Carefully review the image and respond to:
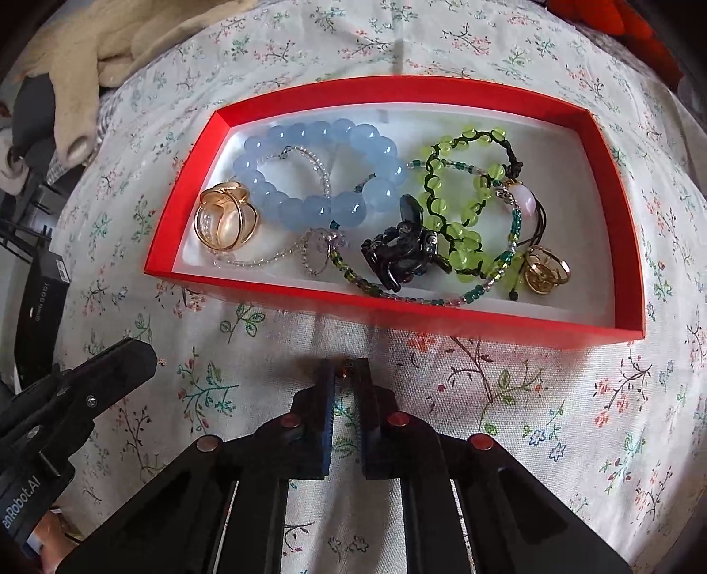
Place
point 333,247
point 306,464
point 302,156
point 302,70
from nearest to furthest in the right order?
point 306,464 < point 333,247 < point 302,156 < point 302,70

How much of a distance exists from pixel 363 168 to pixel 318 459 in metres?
0.100

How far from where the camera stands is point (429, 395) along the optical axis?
0.102 metres

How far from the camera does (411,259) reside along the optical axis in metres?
0.069

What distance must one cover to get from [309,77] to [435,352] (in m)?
0.246

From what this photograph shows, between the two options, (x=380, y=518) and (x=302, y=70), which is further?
(x=302, y=70)

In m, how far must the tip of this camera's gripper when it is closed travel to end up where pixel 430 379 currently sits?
0.042

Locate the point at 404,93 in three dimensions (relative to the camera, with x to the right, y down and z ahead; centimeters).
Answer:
(2.4, -8.5, 8.7)

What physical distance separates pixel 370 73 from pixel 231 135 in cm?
13.1

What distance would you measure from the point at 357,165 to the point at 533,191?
68 mm

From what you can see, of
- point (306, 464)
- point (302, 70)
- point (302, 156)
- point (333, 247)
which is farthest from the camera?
point (302, 70)

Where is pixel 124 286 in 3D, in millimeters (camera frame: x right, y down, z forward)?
(-167, -9, 155)

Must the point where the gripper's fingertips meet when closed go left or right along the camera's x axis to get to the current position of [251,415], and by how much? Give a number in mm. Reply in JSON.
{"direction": "left", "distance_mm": 48}

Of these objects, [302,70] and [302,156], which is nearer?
[302,156]

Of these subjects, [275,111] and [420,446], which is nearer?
[420,446]

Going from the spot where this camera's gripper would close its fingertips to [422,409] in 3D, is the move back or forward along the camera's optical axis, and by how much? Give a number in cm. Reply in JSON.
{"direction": "back", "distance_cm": 2.8}

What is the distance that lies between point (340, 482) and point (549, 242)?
0.131 m

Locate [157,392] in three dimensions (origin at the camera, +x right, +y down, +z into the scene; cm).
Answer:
(-11.8, 5.9, 13.3)

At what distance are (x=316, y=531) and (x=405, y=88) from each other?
0.678 ft

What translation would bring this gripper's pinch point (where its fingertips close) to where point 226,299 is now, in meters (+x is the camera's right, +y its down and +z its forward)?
(-0.066, -0.036, 0.009)

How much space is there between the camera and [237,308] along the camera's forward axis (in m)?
0.137

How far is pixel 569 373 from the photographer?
0.289 feet

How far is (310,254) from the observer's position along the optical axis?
3.64 inches

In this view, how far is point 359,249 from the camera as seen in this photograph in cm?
8.4

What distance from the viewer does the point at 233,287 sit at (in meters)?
0.078

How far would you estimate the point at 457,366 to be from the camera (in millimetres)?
103

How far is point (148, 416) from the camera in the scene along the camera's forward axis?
0.131 m
